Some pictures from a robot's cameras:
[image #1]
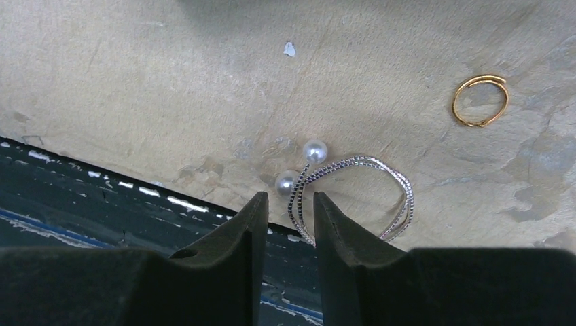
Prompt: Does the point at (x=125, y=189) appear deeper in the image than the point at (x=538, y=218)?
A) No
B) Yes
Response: B

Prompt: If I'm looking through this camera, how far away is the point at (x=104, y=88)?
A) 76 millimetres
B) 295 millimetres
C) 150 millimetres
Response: C

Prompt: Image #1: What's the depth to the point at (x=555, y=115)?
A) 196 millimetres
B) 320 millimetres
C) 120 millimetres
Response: C

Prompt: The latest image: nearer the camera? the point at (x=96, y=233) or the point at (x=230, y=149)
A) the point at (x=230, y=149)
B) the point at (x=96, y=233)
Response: A

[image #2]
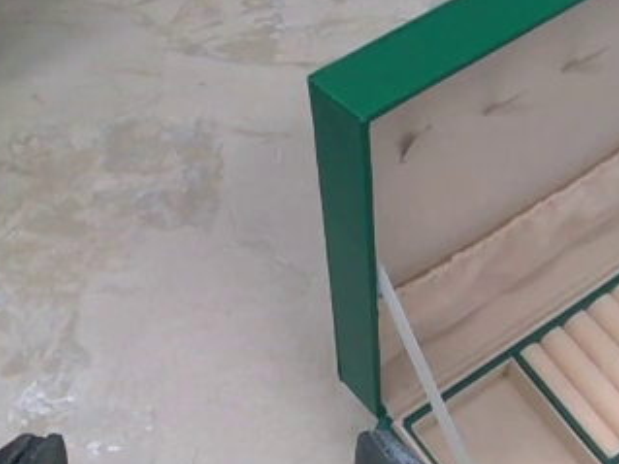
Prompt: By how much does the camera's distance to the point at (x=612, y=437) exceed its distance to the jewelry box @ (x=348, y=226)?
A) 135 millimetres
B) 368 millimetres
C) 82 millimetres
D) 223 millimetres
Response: C

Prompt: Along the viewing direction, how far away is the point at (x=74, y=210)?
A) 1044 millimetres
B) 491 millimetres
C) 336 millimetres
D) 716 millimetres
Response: B

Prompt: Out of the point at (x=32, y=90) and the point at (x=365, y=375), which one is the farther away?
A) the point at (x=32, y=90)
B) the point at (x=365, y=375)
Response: A

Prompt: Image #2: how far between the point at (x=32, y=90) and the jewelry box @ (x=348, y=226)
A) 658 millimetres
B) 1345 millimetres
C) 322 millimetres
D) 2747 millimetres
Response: C

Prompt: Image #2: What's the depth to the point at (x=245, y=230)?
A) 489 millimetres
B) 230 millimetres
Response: A

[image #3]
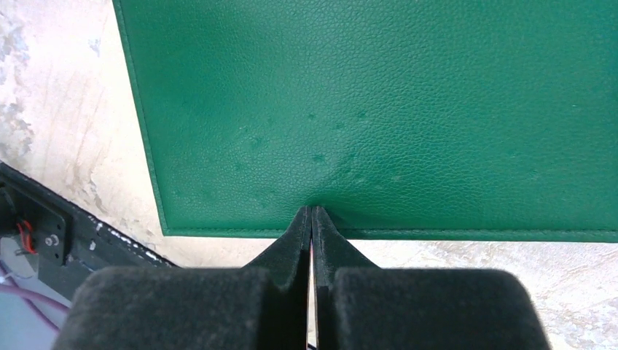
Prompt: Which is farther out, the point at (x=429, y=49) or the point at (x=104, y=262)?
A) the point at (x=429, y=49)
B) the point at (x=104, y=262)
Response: B

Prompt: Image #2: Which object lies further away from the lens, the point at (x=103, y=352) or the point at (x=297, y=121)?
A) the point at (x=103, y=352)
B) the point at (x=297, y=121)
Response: B

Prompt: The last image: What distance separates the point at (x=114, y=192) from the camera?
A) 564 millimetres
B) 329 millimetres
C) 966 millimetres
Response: B

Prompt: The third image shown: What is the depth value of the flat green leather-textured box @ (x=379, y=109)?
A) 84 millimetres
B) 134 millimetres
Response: B

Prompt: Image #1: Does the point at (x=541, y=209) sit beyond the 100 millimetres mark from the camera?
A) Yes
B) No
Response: A

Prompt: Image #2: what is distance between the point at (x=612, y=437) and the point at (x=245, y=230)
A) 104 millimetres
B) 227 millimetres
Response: B

